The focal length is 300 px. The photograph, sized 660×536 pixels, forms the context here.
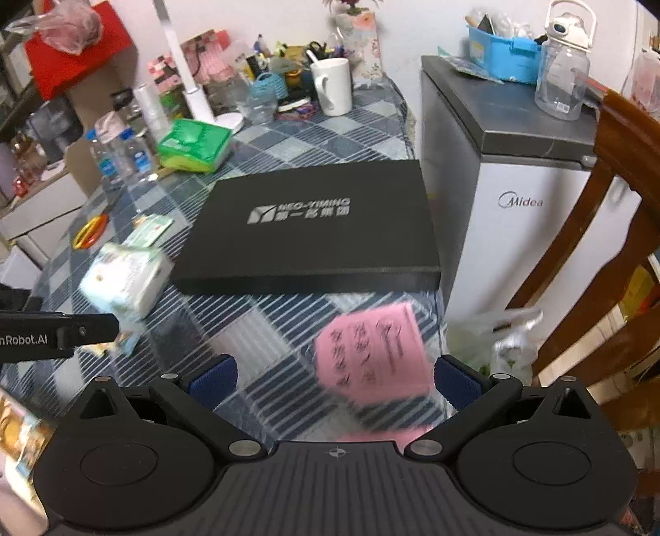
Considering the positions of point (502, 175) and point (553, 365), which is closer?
point (553, 365)

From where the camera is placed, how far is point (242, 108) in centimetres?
62.9

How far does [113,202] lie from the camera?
58.5cm

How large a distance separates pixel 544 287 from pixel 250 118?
28.22 inches

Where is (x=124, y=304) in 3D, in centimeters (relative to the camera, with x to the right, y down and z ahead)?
(-28.5, 2.8, 34.5)

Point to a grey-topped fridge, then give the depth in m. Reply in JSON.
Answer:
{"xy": [520, 173], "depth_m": 0.449}

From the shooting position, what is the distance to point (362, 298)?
1.107 feet

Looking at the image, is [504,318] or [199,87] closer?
[504,318]

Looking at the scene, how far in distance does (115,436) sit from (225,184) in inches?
18.12

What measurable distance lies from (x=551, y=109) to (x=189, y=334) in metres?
0.70

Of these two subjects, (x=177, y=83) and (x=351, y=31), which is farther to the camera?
(x=177, y=83)

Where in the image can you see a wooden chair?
(622,278)

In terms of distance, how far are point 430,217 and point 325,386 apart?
217 millimetres

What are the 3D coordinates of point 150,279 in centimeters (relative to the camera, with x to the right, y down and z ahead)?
(-24.8, -0.6, 36.0)

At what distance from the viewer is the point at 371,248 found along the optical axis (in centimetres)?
32.7

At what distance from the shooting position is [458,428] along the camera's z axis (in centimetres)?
6.2

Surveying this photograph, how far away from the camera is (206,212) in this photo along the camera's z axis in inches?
16.33

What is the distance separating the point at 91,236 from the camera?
0.53 metres

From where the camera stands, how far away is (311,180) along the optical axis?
16.27 inches
